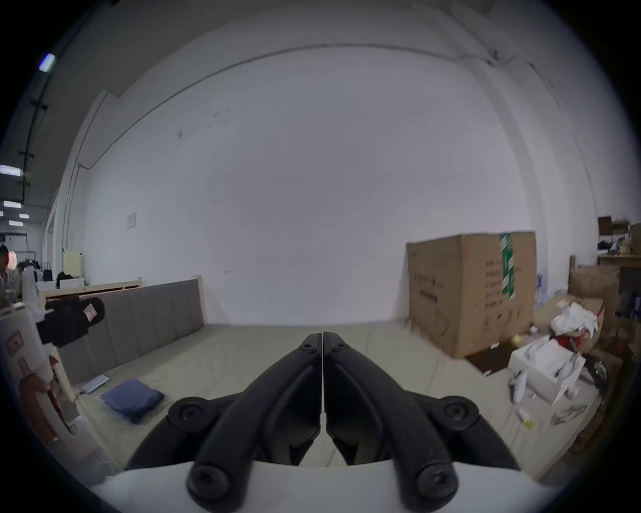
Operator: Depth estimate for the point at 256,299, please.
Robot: 125 cm
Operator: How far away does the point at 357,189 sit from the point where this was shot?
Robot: 118 cm
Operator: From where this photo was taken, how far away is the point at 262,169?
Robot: 124 cm
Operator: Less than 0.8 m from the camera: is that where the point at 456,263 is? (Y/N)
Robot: Y
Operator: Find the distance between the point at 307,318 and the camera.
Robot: 122 cm
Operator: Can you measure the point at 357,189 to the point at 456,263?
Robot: 80 cm
